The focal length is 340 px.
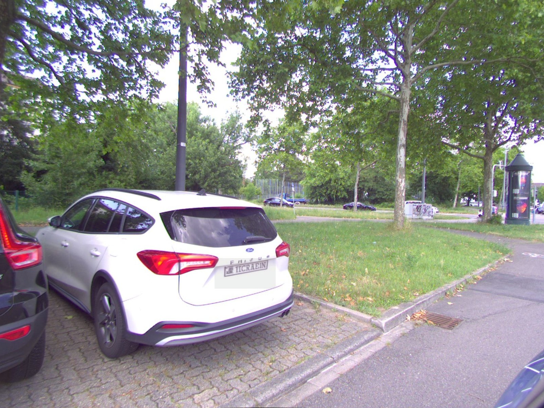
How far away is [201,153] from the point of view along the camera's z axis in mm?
25017

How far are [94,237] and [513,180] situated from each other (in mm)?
29882

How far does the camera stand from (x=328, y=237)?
9.90 meters

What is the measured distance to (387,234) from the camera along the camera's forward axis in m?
10.8

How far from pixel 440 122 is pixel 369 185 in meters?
39.9

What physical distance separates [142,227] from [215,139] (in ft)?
85.9

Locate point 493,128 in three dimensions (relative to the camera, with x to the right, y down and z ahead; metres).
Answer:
(13.61, -4.52, 21.08)

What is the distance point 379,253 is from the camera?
7.96 m

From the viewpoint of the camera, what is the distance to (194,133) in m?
27.1

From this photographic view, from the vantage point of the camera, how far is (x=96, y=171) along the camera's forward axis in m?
19.5

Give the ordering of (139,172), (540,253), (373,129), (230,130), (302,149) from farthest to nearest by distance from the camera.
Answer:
(302,149)
(230,130)
(139,172)
(373,129)
(540,253)

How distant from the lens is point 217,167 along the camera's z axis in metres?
26.8

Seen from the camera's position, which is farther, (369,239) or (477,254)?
(369,239)

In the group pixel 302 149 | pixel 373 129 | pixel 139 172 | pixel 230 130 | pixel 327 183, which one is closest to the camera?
pixel 373 129

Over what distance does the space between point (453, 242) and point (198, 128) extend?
2174cm

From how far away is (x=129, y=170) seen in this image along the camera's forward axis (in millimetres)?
19728

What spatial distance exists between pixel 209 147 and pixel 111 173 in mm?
7237

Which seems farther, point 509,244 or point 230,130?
point 230,130

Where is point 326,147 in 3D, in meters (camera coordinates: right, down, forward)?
(5.93, -5.89, 36.83)

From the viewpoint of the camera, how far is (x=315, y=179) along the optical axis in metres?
65.3

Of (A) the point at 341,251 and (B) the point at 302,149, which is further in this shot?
(B) the point at 302,149

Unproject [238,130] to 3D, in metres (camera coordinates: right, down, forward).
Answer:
(-2.64, -5.58, 26.46)

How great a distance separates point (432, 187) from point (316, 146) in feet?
132
